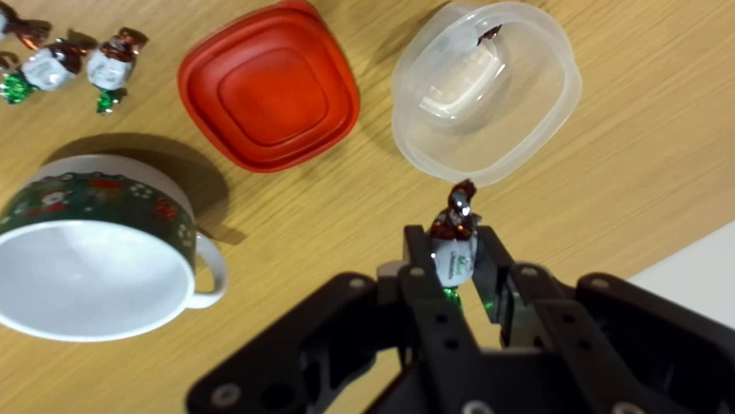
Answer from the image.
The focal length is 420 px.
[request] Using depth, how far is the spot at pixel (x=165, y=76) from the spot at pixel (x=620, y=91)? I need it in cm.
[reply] 38.9 cm.
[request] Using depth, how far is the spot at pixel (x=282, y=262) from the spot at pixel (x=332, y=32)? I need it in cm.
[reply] 23.6 cm.
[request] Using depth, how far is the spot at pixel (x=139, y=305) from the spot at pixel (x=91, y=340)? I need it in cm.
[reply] 3.6 cm.
